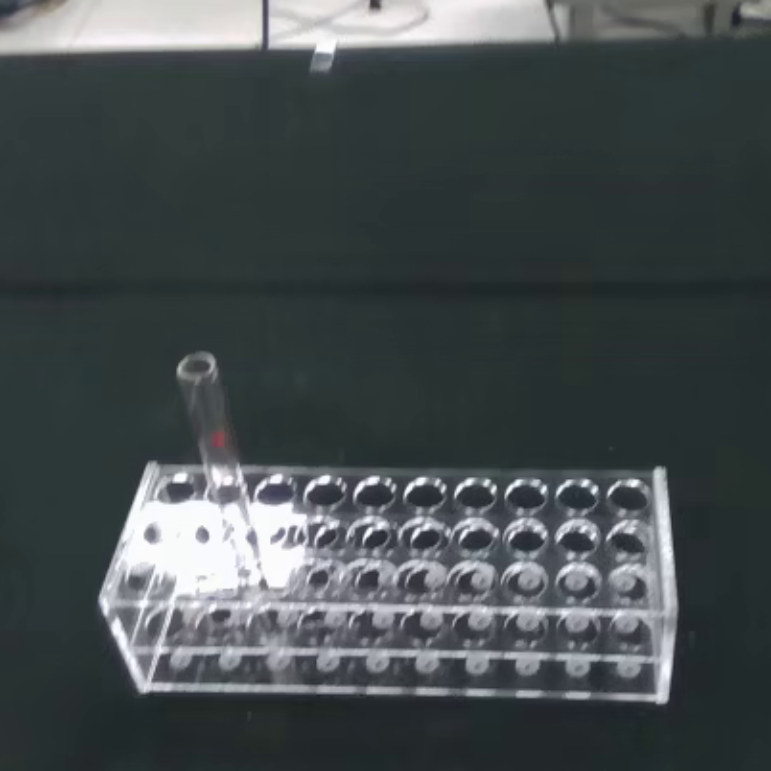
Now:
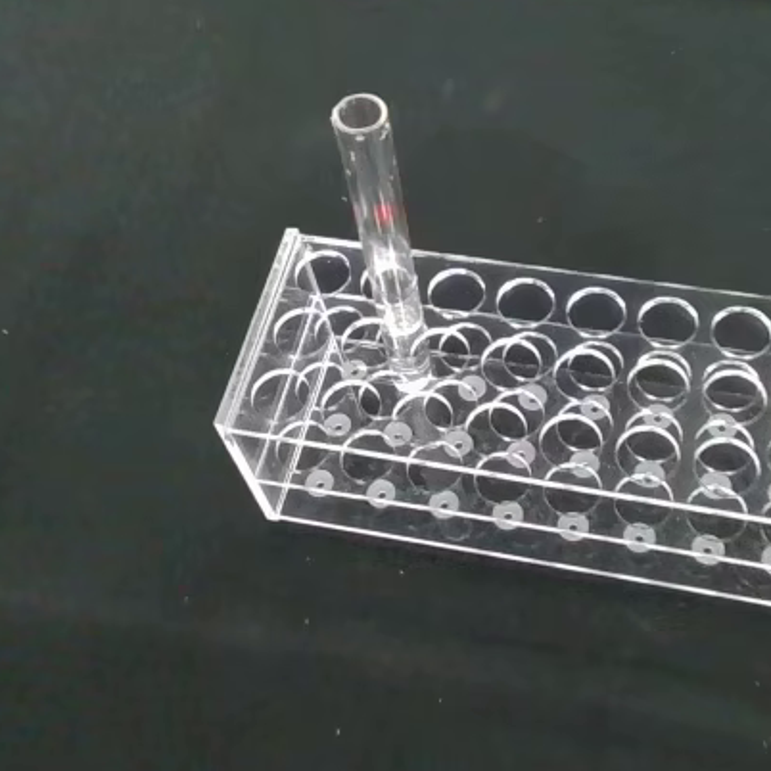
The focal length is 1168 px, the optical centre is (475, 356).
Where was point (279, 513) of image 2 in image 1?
[149, 682]
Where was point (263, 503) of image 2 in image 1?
[137, 675]
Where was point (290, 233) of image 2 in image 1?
[150, 464]
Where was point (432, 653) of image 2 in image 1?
[276, 769]
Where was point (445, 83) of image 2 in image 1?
[263, 366]
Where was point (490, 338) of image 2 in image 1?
[301, 523]
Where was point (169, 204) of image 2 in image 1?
[49, 473]
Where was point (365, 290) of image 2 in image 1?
[208, 498]
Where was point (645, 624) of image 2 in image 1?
[436, 723]
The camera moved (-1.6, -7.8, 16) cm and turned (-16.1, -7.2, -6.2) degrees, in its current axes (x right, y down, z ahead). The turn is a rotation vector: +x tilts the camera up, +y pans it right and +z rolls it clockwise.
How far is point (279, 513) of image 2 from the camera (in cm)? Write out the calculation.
In image 1: (149, 682)
Lens distortion: small
Without the rotation = (149, 682) rotated by (16.1, 7.2, 6.2) degrees = (297, 315)
Shift in y = 315 - 513 = -198 px
Pixels from centre = 315 - 356 = -41 px
Depth = (focal length * move down - pixels from centre * move ahead) / shift = (1168 * (-7.8) - (-41) * 16) / (-198) = (-9110.4 - (-656)) / (-198) = -8454.4 / (-198) = 42.7 cm
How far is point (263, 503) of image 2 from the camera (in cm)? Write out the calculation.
In image 1: (137, 675)
Lens distortion: small
Without the rotation = (137, 675) rotated by (16.1, 7.2, 6.2) degrees = (287, 307)
Shift in y = 307 - 503 = -196 px
Pixels from centre = 307 - 356 = -49 px
Depth = (focal length * move down - pixels from centre * move ahead) / shift = (1168 * (-7.8) - (-49) * 16) / (-196) = (-9110.4 - (-784)) / (-196) = -8326.4 / (-196) = 42.5 cm
